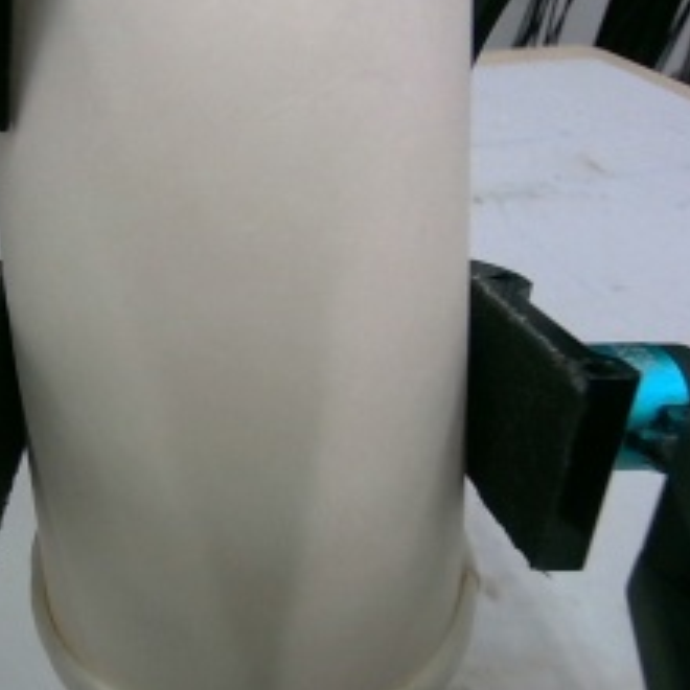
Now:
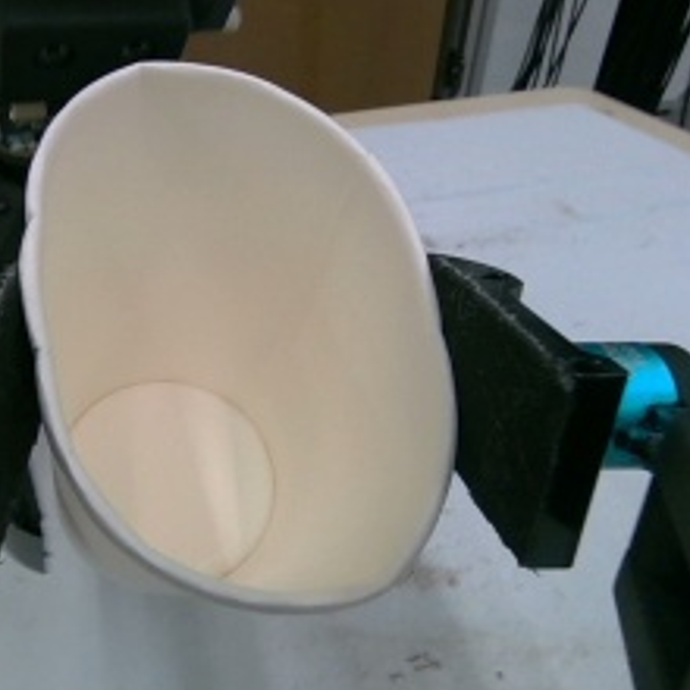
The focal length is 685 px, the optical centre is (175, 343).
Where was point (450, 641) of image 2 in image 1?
[491, 668]
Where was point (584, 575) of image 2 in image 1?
hidden
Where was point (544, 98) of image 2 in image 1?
[558, 53]
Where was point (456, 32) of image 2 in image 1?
hidden
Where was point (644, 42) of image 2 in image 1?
[644, 14]
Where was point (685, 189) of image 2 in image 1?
out of view
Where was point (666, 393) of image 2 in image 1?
on the gripper
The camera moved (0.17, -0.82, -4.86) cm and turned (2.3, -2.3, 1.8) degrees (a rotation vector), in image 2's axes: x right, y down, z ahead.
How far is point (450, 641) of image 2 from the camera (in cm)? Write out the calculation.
Match in image 1: (491, 668)
Lens distortion: small
Corrected for the turn = (491, 668) rotated by (-2.3, 2.3, -1.8) degrees = (543, 698)
Disparity in x = 543 - 450 = 93 px
Pixels from centre = 543 - 175 = 368 px
Depth = (focal length * move right - pixels from centre * move ahead) / disparity = (685 * 0.17 - 368 * (-4.86)) / 93 = (116.45 - (-1788.48)) / 93 = 1904.93 / 93 = 20.5 cm
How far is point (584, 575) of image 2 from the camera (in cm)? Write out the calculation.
Match in image 1: hidden, so can't triangulate
Estimated depth: about 21.8 cm
